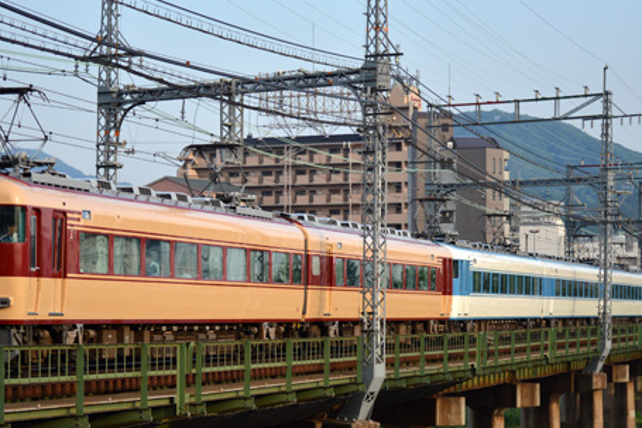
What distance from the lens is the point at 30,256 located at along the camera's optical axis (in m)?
22.1

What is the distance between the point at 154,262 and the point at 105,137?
31.8ft

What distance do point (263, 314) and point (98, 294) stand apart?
7803mm

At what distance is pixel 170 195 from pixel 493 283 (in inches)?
1000

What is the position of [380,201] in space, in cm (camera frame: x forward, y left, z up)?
(2843, -142, 30)

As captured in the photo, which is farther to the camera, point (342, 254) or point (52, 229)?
point (342, 254)

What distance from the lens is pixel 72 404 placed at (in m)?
17.1

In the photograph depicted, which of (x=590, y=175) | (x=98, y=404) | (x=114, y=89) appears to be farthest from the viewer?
(x=590, y=175)

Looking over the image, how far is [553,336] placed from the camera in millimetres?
43912

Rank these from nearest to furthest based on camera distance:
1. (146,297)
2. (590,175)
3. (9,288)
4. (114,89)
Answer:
(9,288) < (146,297) < (114,89) < (590,175)

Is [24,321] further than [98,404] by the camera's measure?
Yes

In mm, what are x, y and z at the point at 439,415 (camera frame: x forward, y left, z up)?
(36273, -3637, -6194)

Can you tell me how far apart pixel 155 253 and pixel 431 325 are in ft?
65.2

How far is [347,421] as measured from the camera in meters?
28.2

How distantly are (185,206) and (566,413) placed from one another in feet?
148

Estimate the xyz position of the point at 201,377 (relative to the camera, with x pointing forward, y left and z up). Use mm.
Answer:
(20208, 2058, -2809)

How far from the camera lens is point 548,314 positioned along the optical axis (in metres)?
58.7

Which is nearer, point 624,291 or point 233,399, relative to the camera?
point 233,399

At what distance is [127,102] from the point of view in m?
34.6

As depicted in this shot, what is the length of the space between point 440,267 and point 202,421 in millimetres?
23786

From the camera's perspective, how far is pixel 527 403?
1726 inches

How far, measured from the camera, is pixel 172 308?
87.7ft

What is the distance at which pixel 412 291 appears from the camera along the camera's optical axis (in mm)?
41233
